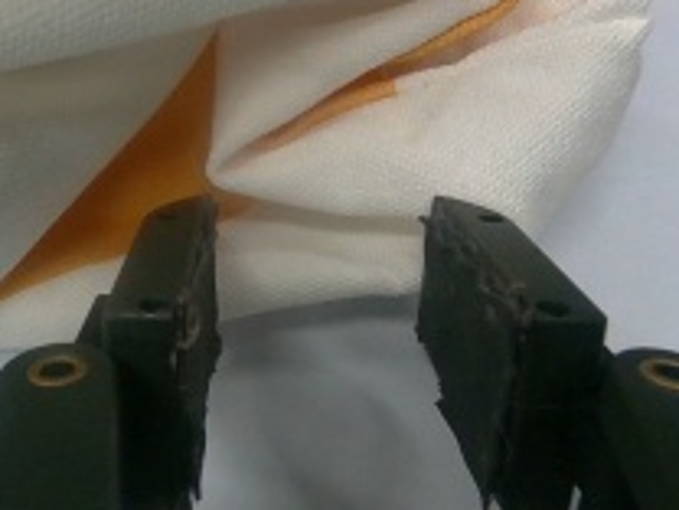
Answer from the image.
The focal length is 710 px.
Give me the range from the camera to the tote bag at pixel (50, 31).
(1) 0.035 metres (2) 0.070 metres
(2)
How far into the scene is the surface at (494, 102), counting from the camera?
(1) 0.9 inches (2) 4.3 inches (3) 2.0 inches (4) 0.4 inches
(2)
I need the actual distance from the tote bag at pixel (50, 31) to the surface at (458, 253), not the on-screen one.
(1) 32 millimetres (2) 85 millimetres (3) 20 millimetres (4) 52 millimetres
(4)
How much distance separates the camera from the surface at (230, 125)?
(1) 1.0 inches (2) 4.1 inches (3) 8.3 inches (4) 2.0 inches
(2)
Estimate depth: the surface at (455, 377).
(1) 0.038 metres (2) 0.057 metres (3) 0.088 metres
(3)
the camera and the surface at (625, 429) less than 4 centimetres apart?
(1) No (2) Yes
(1)
